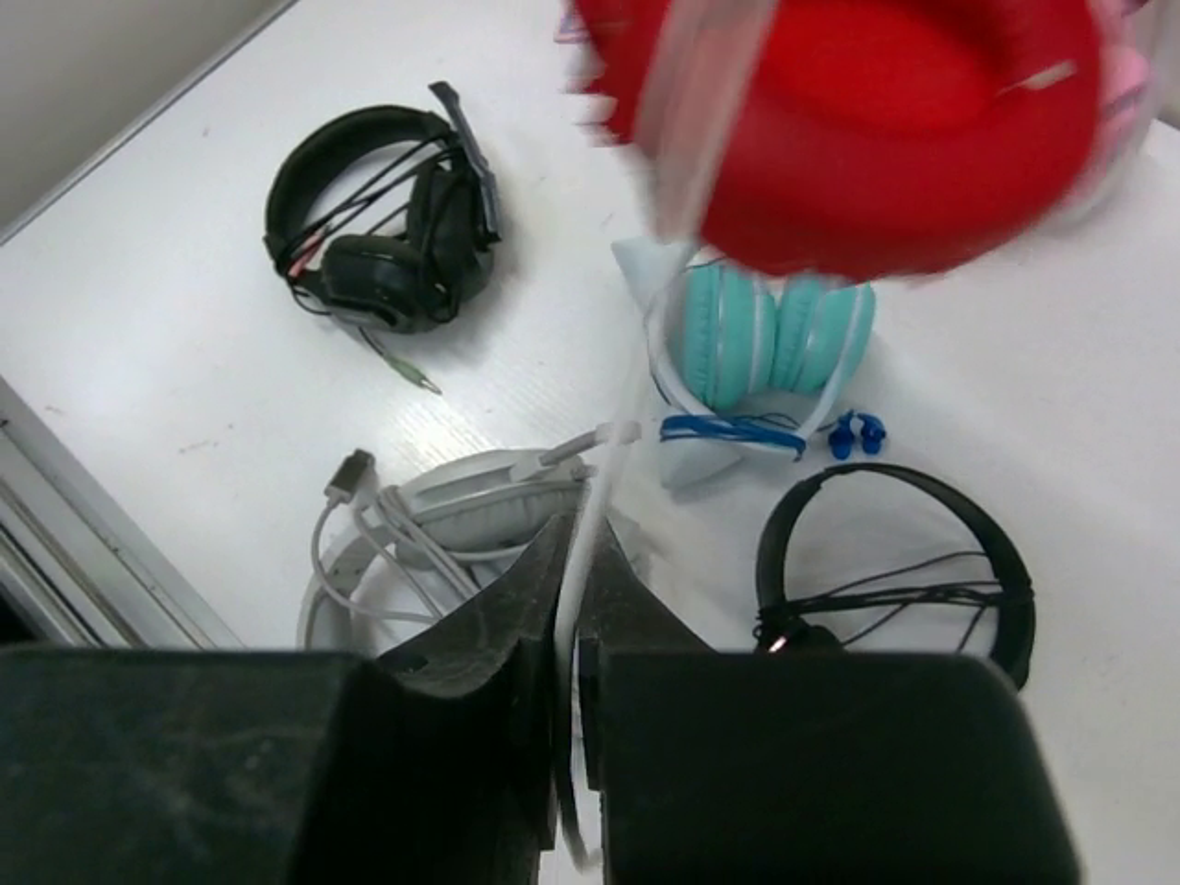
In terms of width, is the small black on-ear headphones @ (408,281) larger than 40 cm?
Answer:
No
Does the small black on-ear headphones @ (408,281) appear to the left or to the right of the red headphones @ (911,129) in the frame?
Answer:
Left
